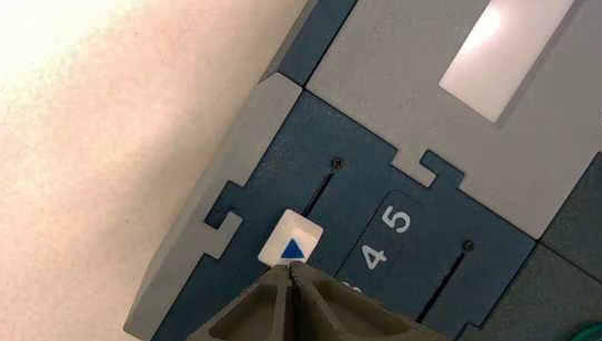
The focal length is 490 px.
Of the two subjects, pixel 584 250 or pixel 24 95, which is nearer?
pixel 584 250

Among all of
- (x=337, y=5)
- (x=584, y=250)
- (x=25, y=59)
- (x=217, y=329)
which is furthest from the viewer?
(x=25, y=59)

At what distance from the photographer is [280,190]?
157 millimetres

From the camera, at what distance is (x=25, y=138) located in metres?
0.219

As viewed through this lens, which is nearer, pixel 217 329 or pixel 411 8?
pixel 217 329

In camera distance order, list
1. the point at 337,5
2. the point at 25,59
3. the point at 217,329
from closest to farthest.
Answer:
the point at 217,329 < the point at 337,5 < the point at 25,59

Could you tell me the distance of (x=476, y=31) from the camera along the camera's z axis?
6.51 inches

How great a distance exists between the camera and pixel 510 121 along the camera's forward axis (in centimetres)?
17.0

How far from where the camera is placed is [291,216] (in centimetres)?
15.3

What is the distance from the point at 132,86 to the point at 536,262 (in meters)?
0.185

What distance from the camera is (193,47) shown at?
0.754ft

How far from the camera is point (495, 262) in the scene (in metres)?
0.175

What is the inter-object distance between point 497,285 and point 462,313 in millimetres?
16

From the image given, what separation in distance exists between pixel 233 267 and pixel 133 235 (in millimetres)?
98

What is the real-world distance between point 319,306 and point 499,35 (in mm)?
115

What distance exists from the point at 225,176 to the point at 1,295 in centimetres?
15.5

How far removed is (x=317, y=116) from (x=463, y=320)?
90 mm

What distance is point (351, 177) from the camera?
162 millimetres

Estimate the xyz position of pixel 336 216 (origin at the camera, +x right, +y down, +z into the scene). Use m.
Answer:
(0.011, 0.015, 0.162)

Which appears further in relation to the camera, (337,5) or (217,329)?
(337,5)

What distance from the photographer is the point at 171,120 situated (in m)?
0.231

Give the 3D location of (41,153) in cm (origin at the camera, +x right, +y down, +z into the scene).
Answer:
(-12.4, -0.8, 22.1)

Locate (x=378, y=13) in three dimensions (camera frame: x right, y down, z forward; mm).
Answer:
(24, -49, 158)
